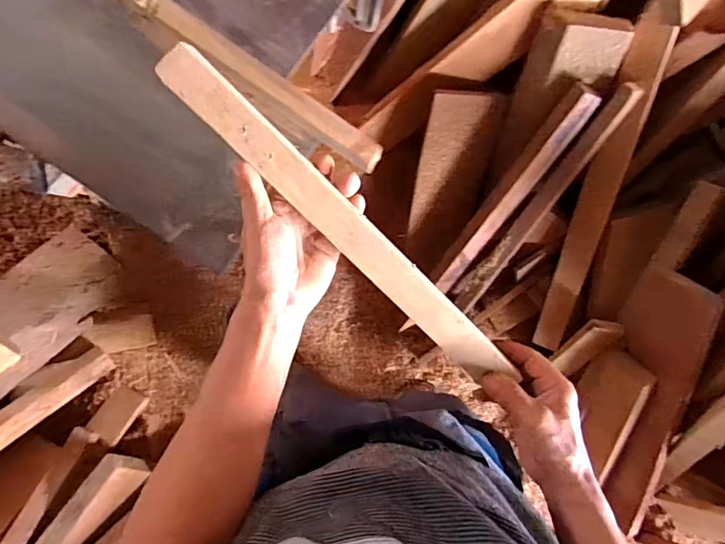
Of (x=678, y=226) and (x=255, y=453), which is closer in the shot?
(x=255, y=453)

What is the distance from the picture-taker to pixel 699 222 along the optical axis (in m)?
0.903

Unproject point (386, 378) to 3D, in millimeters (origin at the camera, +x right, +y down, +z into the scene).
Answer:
(70, 297, 1322)

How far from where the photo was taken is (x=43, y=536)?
1018 mm

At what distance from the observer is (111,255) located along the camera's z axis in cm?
119.7

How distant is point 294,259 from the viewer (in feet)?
1.394

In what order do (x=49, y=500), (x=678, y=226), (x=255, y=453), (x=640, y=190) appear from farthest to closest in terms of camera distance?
(x=640, y=190), (x=49, y=500), (x=678, y=226), (x=255, y=453)

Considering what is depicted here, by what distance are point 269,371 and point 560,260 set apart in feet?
2.862

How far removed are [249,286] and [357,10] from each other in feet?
1.811

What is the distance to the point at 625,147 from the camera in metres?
0.897

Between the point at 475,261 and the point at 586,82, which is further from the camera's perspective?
the point at 475,261

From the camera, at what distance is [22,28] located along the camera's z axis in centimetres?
63.7

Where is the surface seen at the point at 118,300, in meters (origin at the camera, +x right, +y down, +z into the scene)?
(-0.601, 0.071, 1.204)

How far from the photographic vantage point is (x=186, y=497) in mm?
360

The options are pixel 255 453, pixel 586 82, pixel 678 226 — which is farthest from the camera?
pixel 678 226

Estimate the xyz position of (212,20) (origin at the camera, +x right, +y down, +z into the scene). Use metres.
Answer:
(-0.208, -0.350, 0.671)

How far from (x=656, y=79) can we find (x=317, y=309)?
94.8cm

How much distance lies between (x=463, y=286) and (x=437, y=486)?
0.842 m

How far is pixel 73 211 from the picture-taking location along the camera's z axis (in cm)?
117.6

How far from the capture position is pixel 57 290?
1.118 meters

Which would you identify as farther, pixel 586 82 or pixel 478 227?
pixel 478 227

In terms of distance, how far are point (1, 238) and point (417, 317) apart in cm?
115.6

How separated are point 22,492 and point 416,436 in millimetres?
1002
